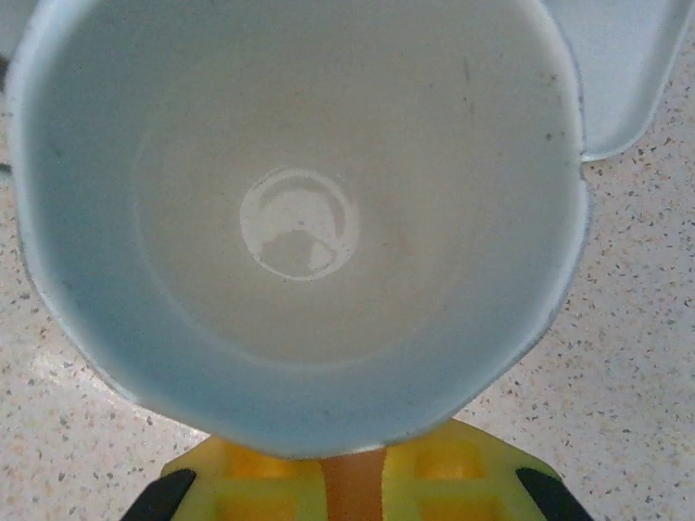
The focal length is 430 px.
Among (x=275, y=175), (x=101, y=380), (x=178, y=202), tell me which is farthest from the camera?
(x=101, y=380)

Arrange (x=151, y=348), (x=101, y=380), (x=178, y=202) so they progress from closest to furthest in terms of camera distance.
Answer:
(x=151, y=348) → (x=178, y=202) → (x=101, y=380)

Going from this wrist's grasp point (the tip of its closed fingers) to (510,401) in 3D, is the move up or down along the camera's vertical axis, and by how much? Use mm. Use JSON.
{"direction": "down", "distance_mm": 32}

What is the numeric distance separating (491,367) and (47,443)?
8.51 inches

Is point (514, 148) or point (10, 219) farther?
point (10, 219)

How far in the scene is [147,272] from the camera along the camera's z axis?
7.8 centimetres

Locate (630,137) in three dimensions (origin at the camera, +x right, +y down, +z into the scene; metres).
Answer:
(0.138, -0.063, 0.206)

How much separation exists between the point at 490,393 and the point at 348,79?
16.7 centimetres

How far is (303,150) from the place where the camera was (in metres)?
0.128

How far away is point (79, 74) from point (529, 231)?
73 millimetres

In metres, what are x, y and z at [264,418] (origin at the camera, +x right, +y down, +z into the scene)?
(-0.012, 0.022, 0.062)

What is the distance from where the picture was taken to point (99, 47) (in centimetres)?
6.2

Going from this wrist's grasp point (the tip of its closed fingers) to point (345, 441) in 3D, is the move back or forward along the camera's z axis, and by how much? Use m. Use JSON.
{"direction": "back", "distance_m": 0.033}

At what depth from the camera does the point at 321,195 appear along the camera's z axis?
144mm

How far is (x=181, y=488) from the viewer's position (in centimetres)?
5.8

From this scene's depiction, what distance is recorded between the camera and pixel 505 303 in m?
0.070

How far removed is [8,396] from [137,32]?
0.202 m

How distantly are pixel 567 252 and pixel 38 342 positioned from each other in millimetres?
223

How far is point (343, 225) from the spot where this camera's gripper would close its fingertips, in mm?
71

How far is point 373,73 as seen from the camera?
0.296 ft

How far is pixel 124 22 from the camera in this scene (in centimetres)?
6.2

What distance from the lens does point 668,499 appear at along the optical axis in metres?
0.208

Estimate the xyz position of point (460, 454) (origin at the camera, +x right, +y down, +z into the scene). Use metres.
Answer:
(0.018, 0.030, 0.067)

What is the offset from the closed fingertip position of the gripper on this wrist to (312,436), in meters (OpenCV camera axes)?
(-0.007, -0.010, -0.033)

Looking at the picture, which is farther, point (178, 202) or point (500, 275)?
point (178, 202)

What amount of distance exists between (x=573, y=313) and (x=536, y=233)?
0.538 ft

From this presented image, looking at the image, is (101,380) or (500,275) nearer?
(500,275)
